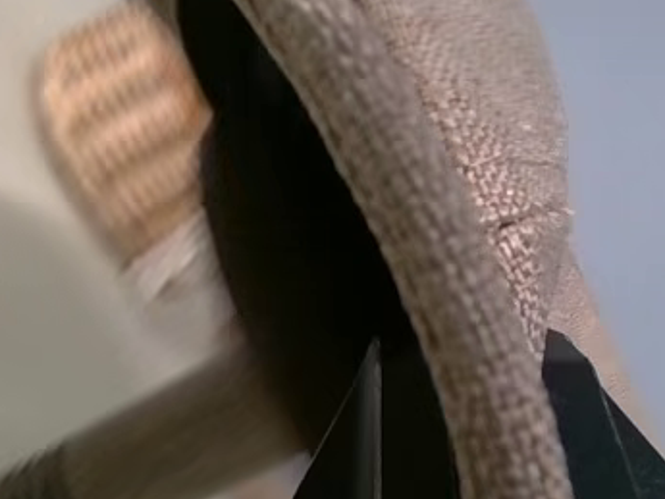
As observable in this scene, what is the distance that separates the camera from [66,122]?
38.3 cm

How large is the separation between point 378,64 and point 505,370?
26 millimetres

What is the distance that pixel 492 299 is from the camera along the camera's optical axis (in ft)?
0.193

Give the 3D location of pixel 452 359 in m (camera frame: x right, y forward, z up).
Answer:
(0.009, 0.059, -0.009)

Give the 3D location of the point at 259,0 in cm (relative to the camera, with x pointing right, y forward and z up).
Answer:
(-0.6, 6.1, 2.0)

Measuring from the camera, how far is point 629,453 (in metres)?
0.068

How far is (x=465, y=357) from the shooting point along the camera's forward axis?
2.30 inches

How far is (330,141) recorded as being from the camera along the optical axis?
6.2cm

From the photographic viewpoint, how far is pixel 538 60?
110mm

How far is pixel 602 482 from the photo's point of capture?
0.213ft

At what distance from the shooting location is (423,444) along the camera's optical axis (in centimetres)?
6.8

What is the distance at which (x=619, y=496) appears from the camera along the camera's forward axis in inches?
2.50

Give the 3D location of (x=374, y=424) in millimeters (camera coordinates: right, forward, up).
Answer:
(4, 71, -16)
